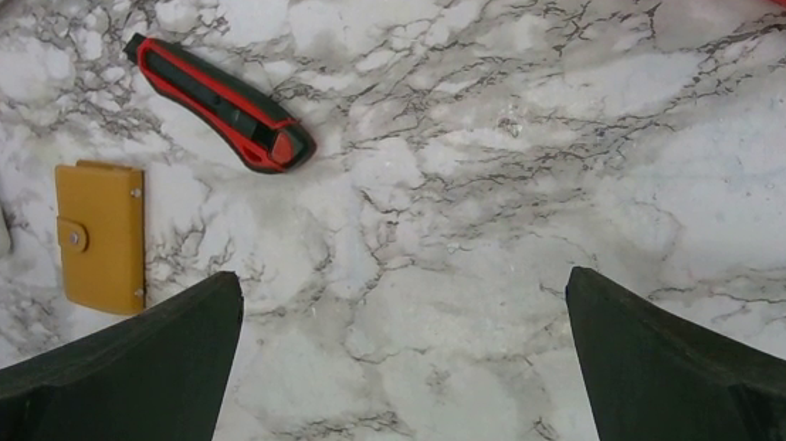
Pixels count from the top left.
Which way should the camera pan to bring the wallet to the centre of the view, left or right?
left
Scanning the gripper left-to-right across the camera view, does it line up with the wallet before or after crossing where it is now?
before
